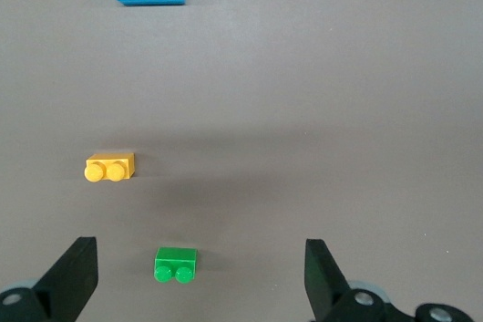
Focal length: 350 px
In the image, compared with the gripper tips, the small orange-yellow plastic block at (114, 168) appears higher.
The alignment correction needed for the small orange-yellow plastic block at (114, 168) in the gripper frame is 15.0 cm left and 4.7 cm down.
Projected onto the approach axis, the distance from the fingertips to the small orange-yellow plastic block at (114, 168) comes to 34.2 cm.
